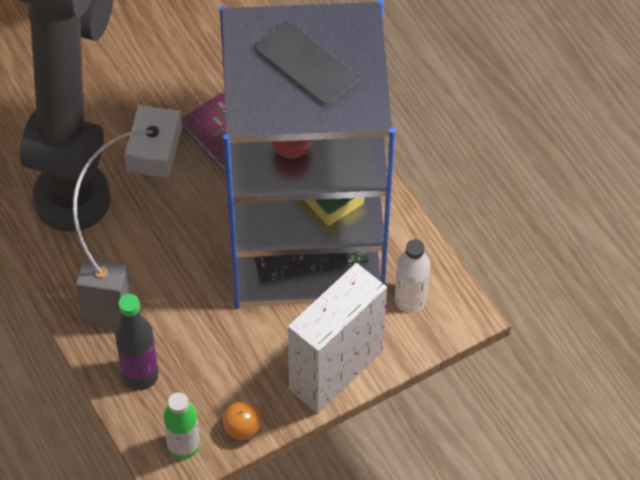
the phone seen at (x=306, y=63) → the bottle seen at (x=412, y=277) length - 0.44 metres
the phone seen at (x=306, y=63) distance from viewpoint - 2.80 metres
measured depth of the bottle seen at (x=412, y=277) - 3.05 metres
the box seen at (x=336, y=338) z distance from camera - 2.89 metres
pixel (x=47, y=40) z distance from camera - 2.90 metres
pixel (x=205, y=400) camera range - 3.06 metres
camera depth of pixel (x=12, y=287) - 4.16 metres
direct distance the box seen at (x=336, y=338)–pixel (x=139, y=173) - 0.59 metres
